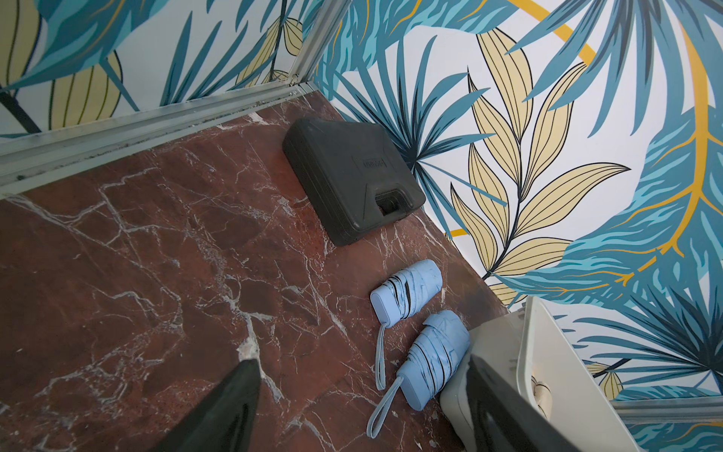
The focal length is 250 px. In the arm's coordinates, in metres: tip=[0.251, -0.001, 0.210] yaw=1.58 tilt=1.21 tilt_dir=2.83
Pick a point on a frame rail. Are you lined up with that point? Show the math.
Frame rail: pixel (118, 133)
Where the gripper would land if lowered straight down: (209, 398)
Offset right in the picture ≈ -0.167 m
Offset up in the picture ≈ 0.233 m
Picture right, in the arm's axes = (cos(yaw), sin(yaw)) = (cos(1.58), sin(1.58)) = (-0.009, 1.000)
Picture up, in the arm's axes = (-sin(yaw), cos(yaw)) = (-1.000, -0.009)
Move = offset right × picture right + offset up × picture up = -0.167 × (-0.009, 1.000) + 0.233 × (-1.000, -0.009) = (-0.231, -0.169) m
Goal = tip + move = (0.251, -0.001) + (-0.231, -0.169) = (0.020, -0.170) m
Distance to move = √((-0.231)² + (-0.169)²) = 0.286 m
Lined up (within 0.02 m)? 0.286 ≥ 0.02, so no
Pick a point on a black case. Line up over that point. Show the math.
Black case: pixel (348, 176)
Where the gripper would land if lowered straight down: (209, 398)
Offset right in the picture ≈ 0.090 m
Offset up in the picture ≈ 0.264 m
Picture right, in the arm's axes = (cos(yaw), sin(yaw)) = (cos(1.58), sin(1.58)) = (-0.009, 1.000)
Picture up, in the arm's axes = (-sin(yaw), cos(yaw)) = (-1.000, -0.009)
Move = offset right × picture right + offset up × picture up = 0.090 × (-0.009, 1.000) + 0.264 × (-1.000, -0.009) = (-0.265, 0.088) m
Goal = tip + move = (0.251, -0.001) + (-0.265, 0.088) = (-0.014, 0.087) m
Distance to move = √((-0.265)² + 0.088²) = 0.279 m
Lined up before moving (within 0.02 m)? 0.279 ≥ 0.02, so no
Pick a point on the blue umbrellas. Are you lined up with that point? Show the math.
Blue umbrellas: pixel (411, 289)
Where the gripper would land if lowered straight down: (209, 398)
Offset right in the picture ≈ 0.237 m
Offset up in the picture ≈ 0.142 m
Picture right, in the arm's axes = (cos(yaw), sin(yaw)) = (cos(1.58), sin(1.58)) = (-0.009, 1.000)
Picture up, in the arm's axes = (-sin(yaw), cos(yaw)) = (-1.000, -0.009)
Move = offset right × picture right + offset up × picture up = 0.237 × (-0.009, 1.000) + 0.142 × (-1.000, -0.009) = (-0.144, 0.236) m
Goal = tip + move = (0.251, -0.001) + (-0.144, 0.236) = (0.107, 0.235) m
Distance to move = √((-0.144)² + 0.236²) = 0.276 m
Lined up (within 0.02 m)? 0.276 ≥ 0.02, so no
